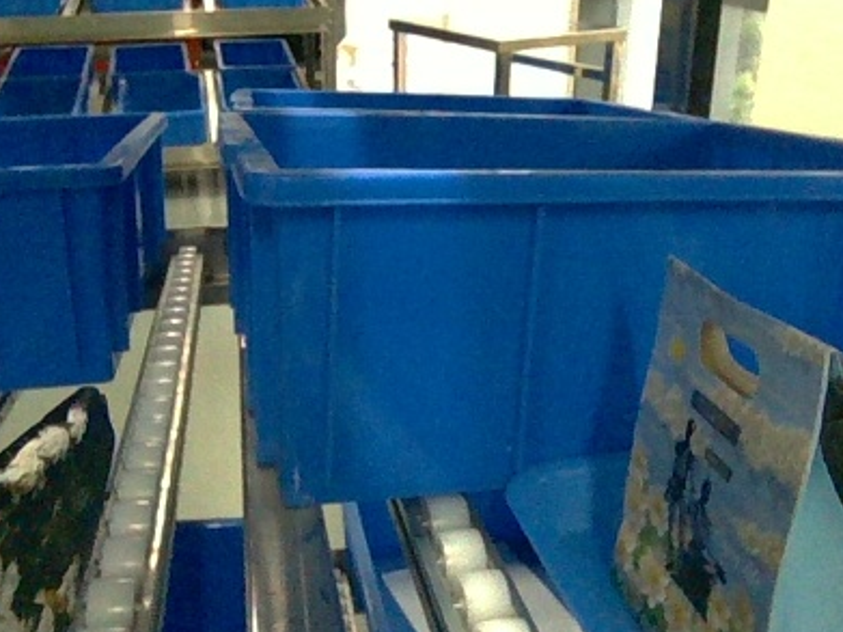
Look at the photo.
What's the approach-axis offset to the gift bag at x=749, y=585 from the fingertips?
Looks like 109 mm.

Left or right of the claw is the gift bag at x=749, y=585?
Hmm, right.

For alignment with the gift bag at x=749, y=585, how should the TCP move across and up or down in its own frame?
Go 108 mm to the right and 183 mm down.

